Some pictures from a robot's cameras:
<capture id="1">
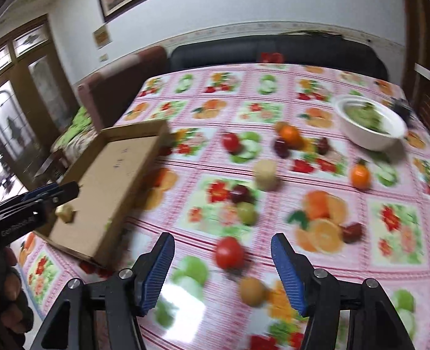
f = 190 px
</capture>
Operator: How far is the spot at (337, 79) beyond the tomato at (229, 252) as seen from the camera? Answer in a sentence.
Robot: The spot at (337, 79) is 9.2 inches farther back.
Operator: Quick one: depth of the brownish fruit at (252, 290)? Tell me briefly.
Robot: 5.6 inches.
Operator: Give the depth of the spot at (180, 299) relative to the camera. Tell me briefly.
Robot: About 6.4 inches from the camera.
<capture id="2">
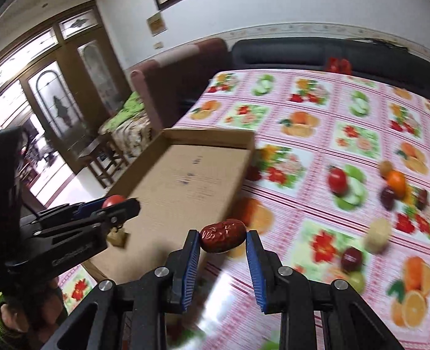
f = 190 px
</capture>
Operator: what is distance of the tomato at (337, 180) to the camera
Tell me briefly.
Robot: Looks like 8.2 inches.
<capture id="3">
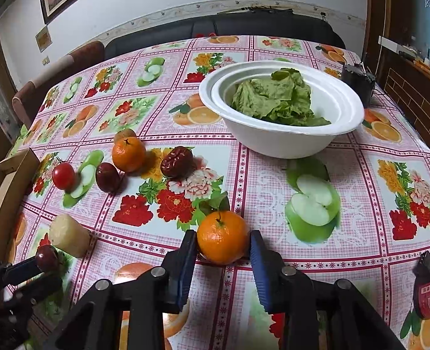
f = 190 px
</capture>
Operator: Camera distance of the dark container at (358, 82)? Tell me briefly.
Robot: 7.5 inches, roughly.
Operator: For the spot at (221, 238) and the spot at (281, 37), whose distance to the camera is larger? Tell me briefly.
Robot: Probably the spot at (281, 37).
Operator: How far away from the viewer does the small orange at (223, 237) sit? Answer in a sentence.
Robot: I'd estimate 4.1 inches.
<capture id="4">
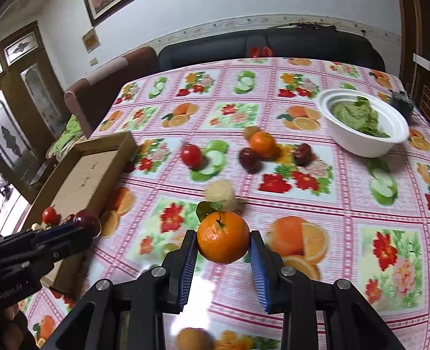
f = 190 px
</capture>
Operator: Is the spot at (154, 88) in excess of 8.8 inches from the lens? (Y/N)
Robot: Y
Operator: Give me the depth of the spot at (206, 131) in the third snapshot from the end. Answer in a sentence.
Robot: The camera is 13.6 inches from the spot at (206, 131) in the third snapshot from the end.
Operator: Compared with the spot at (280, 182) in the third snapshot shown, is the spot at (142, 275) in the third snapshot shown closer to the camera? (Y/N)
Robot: Y
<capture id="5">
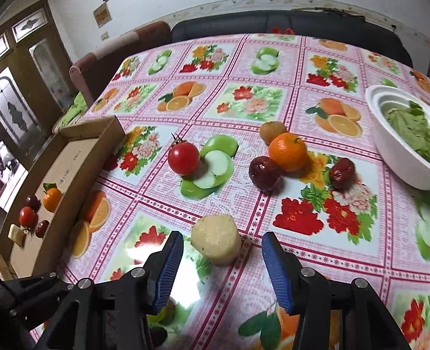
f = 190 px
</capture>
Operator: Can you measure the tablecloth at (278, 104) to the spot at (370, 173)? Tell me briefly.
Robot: About 5.8 inches.
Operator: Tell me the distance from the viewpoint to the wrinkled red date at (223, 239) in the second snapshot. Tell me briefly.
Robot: Looks like 4.5 inches.
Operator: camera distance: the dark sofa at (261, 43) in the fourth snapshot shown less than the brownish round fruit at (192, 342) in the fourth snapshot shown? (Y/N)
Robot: N
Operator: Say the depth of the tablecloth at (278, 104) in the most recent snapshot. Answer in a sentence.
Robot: It's about 9.2 inches away.
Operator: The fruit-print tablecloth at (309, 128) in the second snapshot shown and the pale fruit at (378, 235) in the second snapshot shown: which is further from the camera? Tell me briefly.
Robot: Probably the fruit-print tablecloth.
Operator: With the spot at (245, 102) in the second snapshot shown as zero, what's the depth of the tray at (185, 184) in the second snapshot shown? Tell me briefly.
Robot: -5.5 inches, approximately.
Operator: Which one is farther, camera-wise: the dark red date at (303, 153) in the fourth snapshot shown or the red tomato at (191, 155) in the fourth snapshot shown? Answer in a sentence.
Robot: The red tomato lies farther out.
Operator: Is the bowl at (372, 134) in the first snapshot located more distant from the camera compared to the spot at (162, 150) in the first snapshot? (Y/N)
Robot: N
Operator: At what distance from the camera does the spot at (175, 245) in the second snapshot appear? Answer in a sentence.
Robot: That's 8.9 inches.
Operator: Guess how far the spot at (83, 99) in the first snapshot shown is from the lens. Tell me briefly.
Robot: 43.0 inches.
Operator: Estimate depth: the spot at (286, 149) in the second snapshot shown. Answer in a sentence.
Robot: Its depth is about 12.0 inches.
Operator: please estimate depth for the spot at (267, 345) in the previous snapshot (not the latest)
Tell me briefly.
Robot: About 4.0 inches from the camera.
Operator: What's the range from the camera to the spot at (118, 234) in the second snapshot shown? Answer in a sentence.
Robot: I'd say 9.4 inches.
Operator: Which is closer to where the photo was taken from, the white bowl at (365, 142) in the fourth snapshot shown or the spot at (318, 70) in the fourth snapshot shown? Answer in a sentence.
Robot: It looks like the white bowl at (365, 142) in the fourth snapshot shown is nearer.
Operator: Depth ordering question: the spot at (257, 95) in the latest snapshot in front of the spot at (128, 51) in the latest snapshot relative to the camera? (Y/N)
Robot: Y
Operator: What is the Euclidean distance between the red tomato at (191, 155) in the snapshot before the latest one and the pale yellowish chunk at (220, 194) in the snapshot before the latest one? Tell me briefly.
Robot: About 3.6 inches.
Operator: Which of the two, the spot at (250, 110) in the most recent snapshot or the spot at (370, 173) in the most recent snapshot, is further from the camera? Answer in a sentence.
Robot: The spot at (250, 110) in the most recent snapshot is further away.
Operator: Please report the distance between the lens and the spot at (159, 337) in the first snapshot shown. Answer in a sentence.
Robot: The camera is 5.1 inches from the spot at (159, 337) in the first snapshot shown.
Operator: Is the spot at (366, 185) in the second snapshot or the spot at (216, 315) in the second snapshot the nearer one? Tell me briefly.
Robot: Closer: the spot at (216, 315) in the second snapshot
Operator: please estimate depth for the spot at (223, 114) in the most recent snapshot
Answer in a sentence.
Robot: It's 9.6 inches away.
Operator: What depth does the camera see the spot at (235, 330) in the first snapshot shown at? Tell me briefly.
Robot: Depth: 5.1 inches.
